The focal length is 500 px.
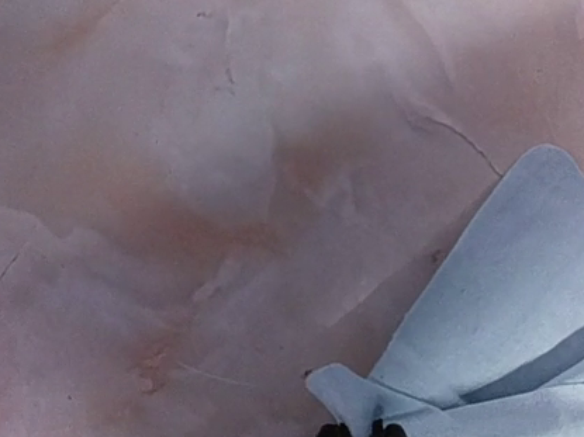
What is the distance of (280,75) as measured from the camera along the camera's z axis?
101mm

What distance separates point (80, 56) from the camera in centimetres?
9.6

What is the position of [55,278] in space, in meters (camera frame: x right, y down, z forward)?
(-0.053, 0.014, 0.102)

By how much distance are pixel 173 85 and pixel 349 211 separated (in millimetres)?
46

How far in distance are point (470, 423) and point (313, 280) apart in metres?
0.054

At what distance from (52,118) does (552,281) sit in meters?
0.123

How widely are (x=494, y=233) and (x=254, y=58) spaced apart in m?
0.067

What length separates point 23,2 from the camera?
0.093m

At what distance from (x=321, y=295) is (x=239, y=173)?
0.104ft

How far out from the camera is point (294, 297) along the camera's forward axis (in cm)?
10.7

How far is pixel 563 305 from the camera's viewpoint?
0.370 feet

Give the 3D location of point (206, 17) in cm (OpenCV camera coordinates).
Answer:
(-1.9, -4.2, 9.7)

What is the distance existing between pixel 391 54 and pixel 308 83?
0.064 ft

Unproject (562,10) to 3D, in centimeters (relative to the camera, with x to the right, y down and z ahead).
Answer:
(6.6, -5.2, 10.3)

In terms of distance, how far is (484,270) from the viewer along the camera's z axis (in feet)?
0.360

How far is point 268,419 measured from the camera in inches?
4.36

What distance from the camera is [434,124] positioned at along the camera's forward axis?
10.5 cm

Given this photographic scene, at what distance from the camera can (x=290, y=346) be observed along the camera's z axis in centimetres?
10.9
